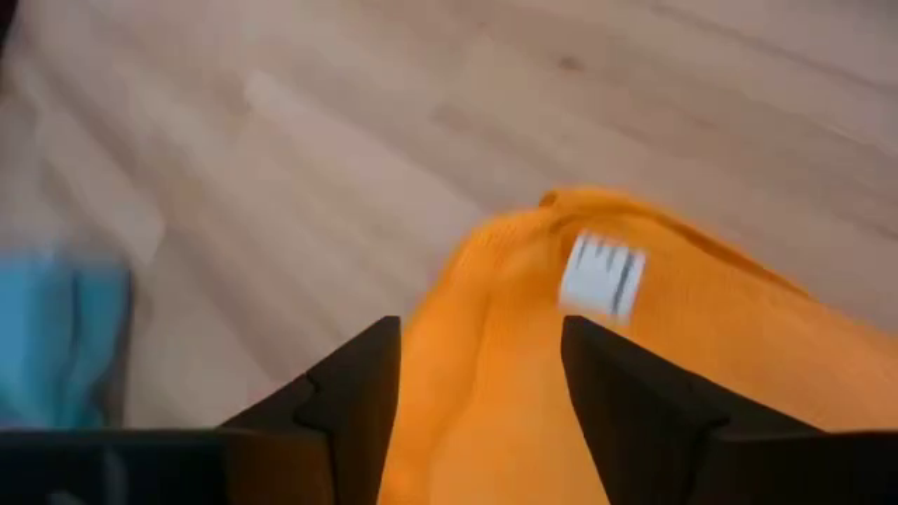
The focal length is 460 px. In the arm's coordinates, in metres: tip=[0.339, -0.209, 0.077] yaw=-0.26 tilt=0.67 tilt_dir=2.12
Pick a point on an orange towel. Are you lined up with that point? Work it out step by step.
Orange towel: at (487, 446)
Going straight down, the gripper lands at: (571, 318)
Gap right in the image ≈ -0.034 m
Gap up in the image ≈ -0.054 m
Image right, in the arm's axes = (cos(yaw), sin(yaw)) = (cos(-0.26), sin(-0.26)) = (0.966, -0.257)
Image up, in the arm's axes = (-sin(yaw), cos(yaw)) = (0.257, 0.966)
Move = gap right × image right + gap up × image up = -0.034 × (0.966, -0.257) + (-0.054) × (0.257, 0.966) = (-0.047, -0.043) m
New position = tip + move = (0.339, -0.209) + (-0.047, -0.043) = (0.292, -0.252) m
Length of the move = √((-0.047)² + (-0.043)²) = 0.064 m
Lined up (within 0.02 m)? 0.064 ≥ 0.02, so no
